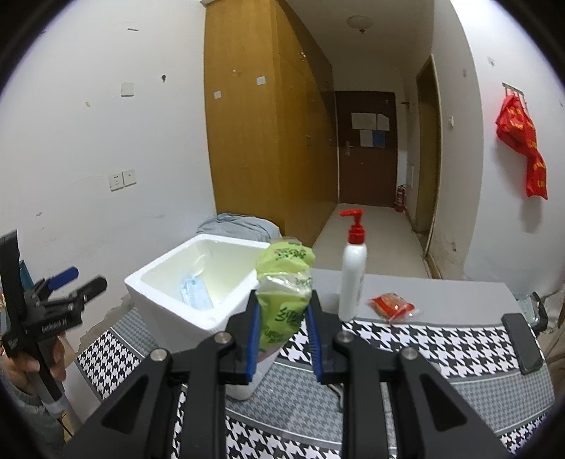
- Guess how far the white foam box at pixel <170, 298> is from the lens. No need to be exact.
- 21 cm
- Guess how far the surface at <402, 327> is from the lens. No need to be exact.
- 33 cm
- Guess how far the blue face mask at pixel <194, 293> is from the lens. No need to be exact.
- 33 cm
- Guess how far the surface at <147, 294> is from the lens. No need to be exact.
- 21 cm
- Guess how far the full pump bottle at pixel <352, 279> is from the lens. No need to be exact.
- 33 cm
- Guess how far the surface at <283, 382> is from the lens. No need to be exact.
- 27 cm
